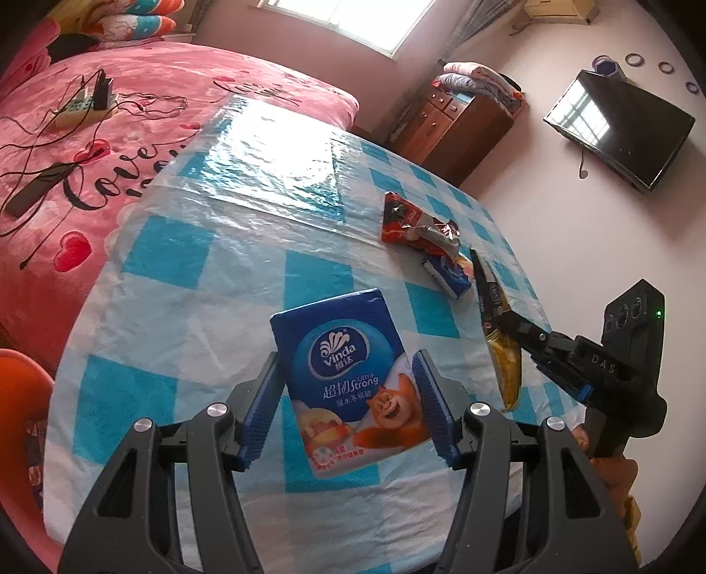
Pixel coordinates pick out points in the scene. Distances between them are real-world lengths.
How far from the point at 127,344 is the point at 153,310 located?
2.7cm

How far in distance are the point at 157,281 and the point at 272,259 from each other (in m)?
0.085

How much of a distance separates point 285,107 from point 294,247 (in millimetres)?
664

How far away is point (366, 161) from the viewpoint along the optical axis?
1.298 ft

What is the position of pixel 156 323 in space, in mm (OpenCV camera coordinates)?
(-108, 19, 123)

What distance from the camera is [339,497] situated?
0.115 meters

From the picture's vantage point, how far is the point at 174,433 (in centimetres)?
6.4

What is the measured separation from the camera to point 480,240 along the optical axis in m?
0.445

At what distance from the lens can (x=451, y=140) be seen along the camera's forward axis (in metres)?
1.365

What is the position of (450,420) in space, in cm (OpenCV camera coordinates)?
(3.0, 3.9, 7.1)

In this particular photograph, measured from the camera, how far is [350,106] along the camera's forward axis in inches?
43.14

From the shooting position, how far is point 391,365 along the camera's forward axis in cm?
10.8

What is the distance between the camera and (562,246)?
80.1cm

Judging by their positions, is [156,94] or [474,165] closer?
[156,94]

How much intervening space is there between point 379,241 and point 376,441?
0.211 meters

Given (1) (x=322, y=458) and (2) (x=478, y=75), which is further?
(2) (x=478, y=75)

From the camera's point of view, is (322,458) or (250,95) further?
(250,95)

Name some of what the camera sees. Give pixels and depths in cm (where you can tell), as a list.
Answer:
- red wrapper (408,220): 28.3 cm
- blue packet (448,278): 27.7 cm
- blue tissue pack (350,380): 10.3 cm
- checked tablecloth (185,318): 13.4 cm
- pink bed (88,146)
